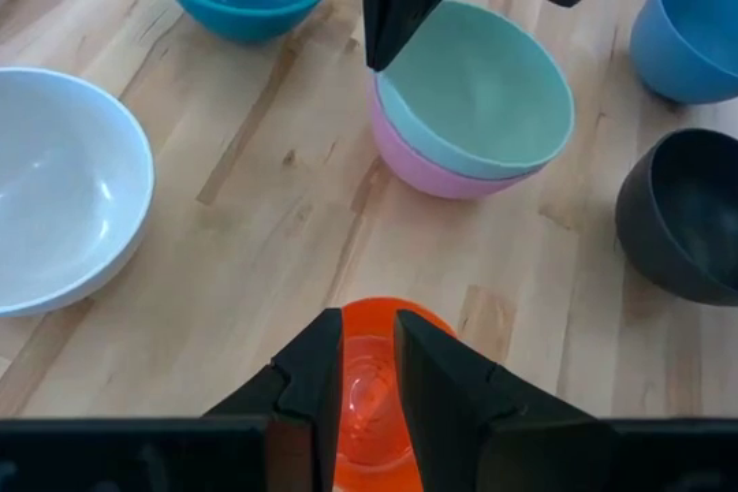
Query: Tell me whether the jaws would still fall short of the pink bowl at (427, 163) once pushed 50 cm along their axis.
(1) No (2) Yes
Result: (1)
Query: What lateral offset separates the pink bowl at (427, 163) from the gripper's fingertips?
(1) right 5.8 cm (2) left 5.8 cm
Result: (1)
